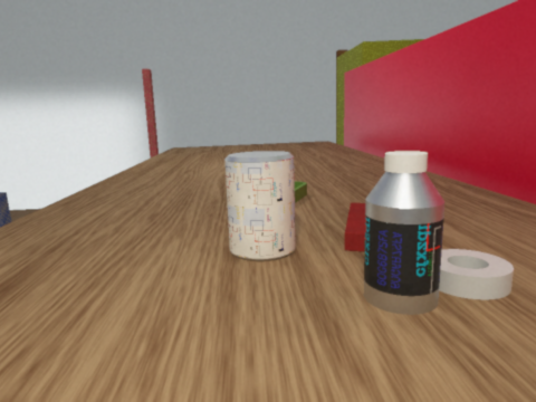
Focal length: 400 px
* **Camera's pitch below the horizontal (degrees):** 12 degrees
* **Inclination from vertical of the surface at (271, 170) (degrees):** 0 degrees
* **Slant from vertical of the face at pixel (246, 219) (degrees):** 0 degrees
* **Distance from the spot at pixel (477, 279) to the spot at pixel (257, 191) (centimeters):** 20.5 cm
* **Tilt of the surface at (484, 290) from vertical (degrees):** 0 degrees
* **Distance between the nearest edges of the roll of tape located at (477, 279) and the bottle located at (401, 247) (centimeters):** 0.9 cm
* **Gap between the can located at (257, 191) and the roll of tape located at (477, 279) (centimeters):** 13.3 cm
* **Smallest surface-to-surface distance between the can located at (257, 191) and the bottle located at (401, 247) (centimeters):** 10.1 cm
